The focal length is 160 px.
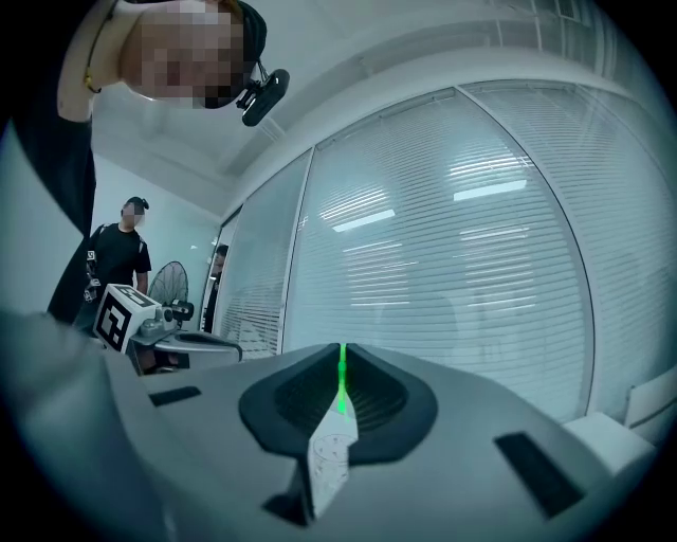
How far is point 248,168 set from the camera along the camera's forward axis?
6.881 ft

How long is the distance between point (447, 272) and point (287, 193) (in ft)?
3.412

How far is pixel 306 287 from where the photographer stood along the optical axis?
681 millimetres

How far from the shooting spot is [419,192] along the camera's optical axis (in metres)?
0.525

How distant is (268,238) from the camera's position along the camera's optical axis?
0.964 metres

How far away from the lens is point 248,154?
1.929m

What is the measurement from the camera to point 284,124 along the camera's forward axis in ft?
5.241

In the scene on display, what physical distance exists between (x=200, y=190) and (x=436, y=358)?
3.071 meters

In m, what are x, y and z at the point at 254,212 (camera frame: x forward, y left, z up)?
(1.245, 0.742, 0.479)

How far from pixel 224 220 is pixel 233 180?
911mm

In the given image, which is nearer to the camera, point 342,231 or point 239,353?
point 239,353

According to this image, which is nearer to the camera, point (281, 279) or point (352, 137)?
point (281, 279)

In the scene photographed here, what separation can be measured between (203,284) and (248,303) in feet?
4.634

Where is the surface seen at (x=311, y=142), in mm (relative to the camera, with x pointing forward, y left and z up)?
(1086, 232, 1009)

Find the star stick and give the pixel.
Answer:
[342,382]

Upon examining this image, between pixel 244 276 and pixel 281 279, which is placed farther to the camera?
pixel 244 276

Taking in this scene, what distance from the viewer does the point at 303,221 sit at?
31.82 inches

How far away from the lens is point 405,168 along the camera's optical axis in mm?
583
